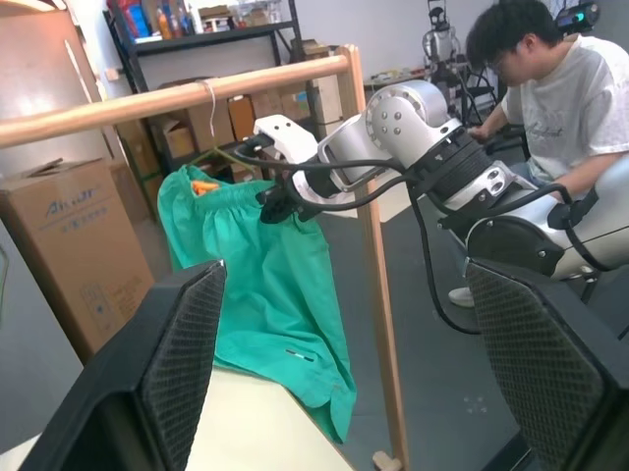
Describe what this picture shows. A robot arm reaches toward green shorts hanging from a wooden rack in a cluttered workspace, while a person in a white T-shirt sits in the background and two dark gripper fingers frame the view.
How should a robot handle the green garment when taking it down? Grip the fabric gently near the waistband and free it from the hanger without yanking, so that it doesn't stretch or pull the rack over.
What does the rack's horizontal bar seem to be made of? The bar seems to be made of light-coloured wood.
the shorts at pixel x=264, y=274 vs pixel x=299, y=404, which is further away the shorts at pixel x=264, y=274
